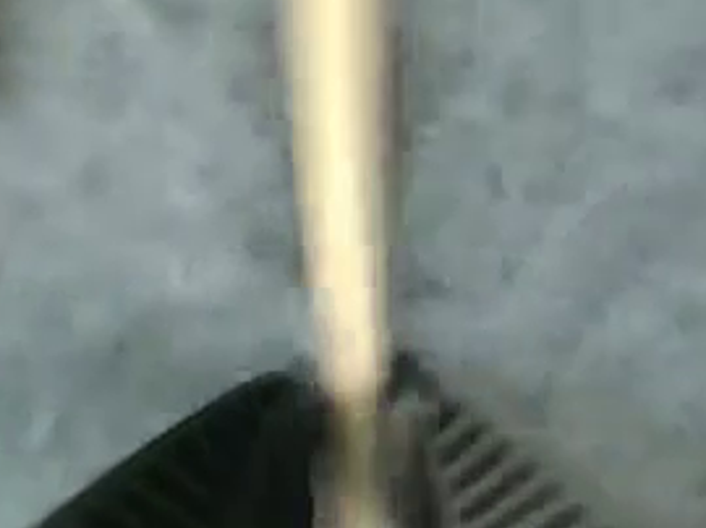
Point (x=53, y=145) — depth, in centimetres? about 10.7cm
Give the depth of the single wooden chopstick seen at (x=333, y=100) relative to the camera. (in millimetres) about 104mm
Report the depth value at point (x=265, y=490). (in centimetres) about 11.2cm
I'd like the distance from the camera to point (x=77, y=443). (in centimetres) about 12.9cm
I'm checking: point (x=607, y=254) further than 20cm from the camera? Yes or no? no
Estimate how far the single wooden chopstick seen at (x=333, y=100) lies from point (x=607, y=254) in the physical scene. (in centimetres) about 2.9cm
